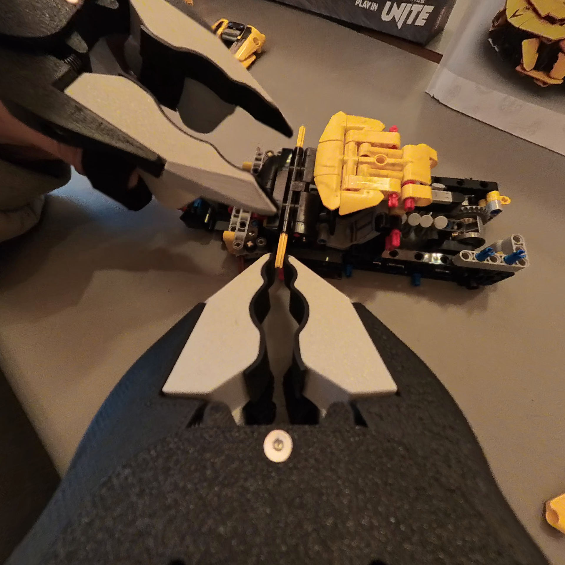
Query: Tell me the distance from the viewpoint to pixel (321, 252).
Result: Depth: 16.4 cm.
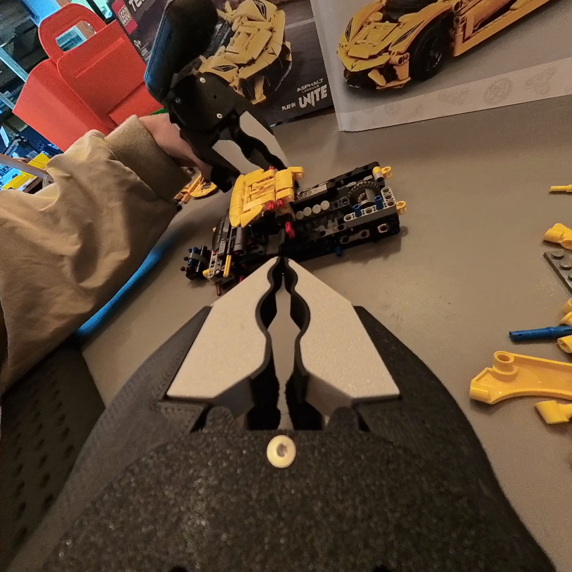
Query: Tell me the distance from the viewpoint to pixel (91, 225).
Result: Depth: 29.4 cm.
